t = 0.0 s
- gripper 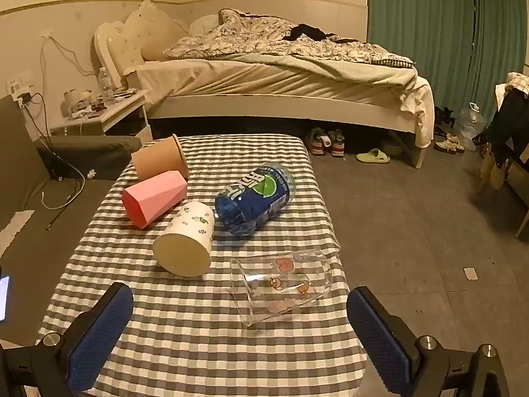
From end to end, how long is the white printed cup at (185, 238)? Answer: 0.096 metres.
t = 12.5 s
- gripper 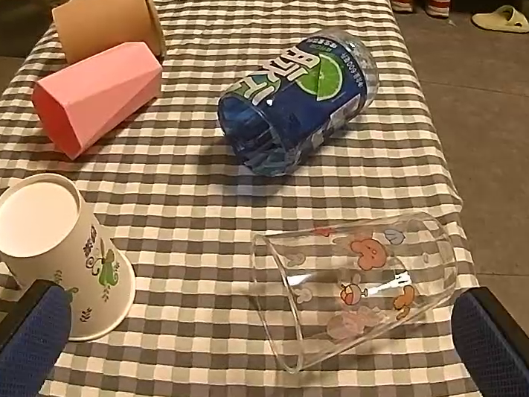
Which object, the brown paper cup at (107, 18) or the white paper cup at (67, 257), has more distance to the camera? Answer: The brown paper cup.
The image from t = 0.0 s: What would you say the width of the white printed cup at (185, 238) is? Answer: 0.061 metres.
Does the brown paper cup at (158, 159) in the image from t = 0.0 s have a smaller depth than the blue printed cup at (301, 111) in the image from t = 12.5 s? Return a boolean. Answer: False
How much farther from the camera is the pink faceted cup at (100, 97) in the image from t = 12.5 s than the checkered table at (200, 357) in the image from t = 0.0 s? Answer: 0.088 metres.
